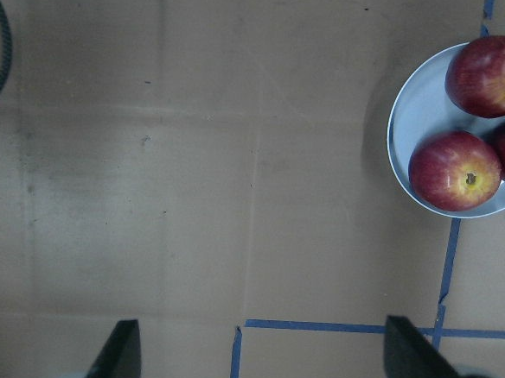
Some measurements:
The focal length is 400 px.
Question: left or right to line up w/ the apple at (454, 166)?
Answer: Right

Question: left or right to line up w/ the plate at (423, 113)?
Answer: Right

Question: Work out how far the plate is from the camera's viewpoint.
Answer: 42.5 cm

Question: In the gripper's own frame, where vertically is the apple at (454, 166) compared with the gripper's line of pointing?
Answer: Up by 5.2 cm

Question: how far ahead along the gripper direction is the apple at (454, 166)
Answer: 22.0 cm

